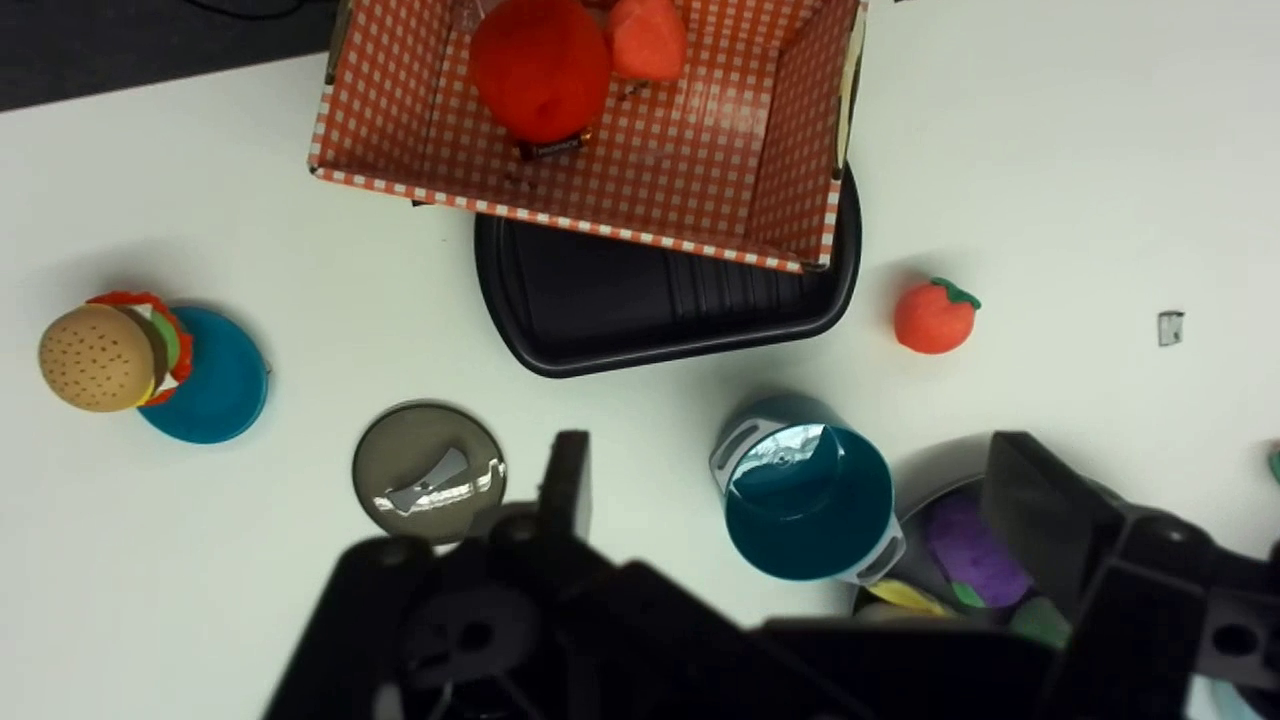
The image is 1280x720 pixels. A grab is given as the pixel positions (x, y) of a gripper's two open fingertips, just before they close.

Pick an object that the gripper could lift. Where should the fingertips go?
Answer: [[902, 359], [952, 267]]

